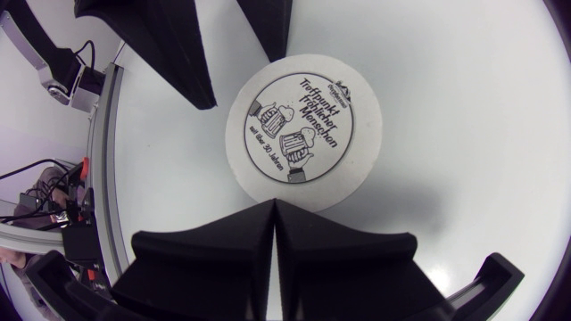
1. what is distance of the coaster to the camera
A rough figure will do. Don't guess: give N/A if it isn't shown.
5 inches
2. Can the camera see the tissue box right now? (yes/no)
no
